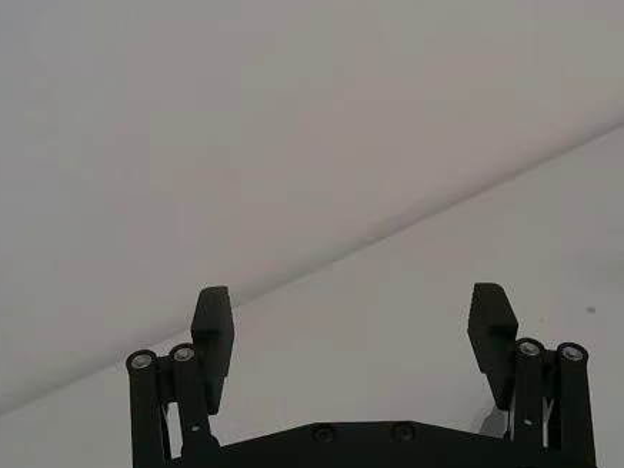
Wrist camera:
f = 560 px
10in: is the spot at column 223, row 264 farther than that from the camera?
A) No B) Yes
B)
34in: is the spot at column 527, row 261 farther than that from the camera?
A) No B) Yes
A)
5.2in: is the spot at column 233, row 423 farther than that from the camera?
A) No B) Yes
B)
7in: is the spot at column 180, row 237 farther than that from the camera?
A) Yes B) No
A)
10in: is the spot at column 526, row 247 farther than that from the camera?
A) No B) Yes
B)
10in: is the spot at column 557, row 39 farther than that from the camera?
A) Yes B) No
A)
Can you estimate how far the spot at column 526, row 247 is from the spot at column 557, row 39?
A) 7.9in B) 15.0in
A)
